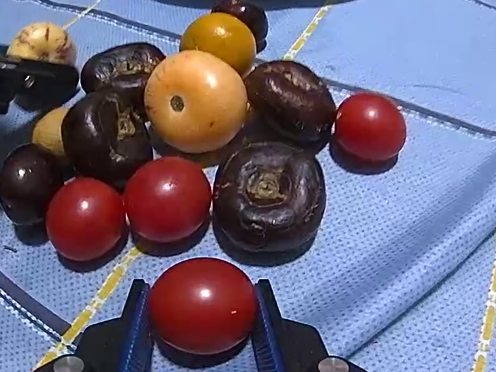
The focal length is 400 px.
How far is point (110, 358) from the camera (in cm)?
8.2
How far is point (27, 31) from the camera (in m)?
0.192
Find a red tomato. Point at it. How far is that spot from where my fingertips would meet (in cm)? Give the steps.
Where the fingertips would meet: pixel (206, 301), depth ≈ 12.9 cm
Red tomato: pixel (201, 303), depth ≈ 10.6 cm
Ahead = object depth − fingertip depth = 10.6 − 12.9 = -2.3 cm
Right of the fingertips ≈ -0.1 cm
Down from the fingertips ≈ -0.6 cm
Total distance = √(ahead² + right² + down²) = √((-2.3)² + (-0.1)² + (-0.6)²) = 2.4 cm
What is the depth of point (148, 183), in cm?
13.9
